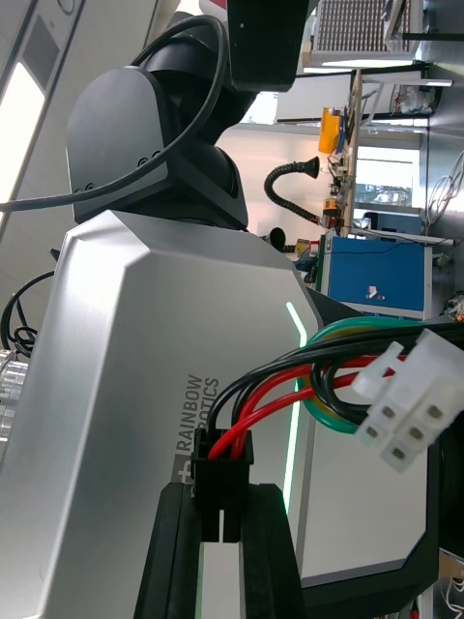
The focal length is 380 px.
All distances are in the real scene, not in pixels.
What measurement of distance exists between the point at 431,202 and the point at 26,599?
3272mm

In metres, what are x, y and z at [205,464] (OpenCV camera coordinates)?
(-0.005, 0.036, 0.088)

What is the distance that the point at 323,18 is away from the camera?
335.2 cm

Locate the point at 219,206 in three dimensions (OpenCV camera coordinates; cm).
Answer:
(-0.5, -7.8, 28.5)

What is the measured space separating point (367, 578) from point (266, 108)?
13.583 feet

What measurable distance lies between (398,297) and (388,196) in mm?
1416

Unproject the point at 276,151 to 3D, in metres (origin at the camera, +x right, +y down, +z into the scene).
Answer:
(0.477, -1.514, 3.597)

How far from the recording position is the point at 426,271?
244.2cm

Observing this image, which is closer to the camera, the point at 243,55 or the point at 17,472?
the point at 243,55

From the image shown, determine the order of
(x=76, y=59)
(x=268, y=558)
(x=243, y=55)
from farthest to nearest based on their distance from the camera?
1. (x=76, y=59)
2. (x=243, y=55)
3. (x=268, y=558)

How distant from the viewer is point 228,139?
12.263 feet

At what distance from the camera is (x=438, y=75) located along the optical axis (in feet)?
9.608

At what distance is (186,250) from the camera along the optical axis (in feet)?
0.710

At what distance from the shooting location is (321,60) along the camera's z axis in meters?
3.425

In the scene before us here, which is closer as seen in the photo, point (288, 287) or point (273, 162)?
point (288, 287)

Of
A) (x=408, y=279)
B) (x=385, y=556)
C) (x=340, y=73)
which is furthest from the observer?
(x=340, y=73)

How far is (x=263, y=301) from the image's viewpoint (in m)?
0.219

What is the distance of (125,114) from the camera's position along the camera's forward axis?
26.9 centimetres

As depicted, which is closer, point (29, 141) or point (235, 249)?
point (235, 249)

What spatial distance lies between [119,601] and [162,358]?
4.34 inches

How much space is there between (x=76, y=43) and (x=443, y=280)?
3.045m

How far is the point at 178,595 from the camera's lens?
6.9 centimetres

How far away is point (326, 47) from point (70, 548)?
4115 mm
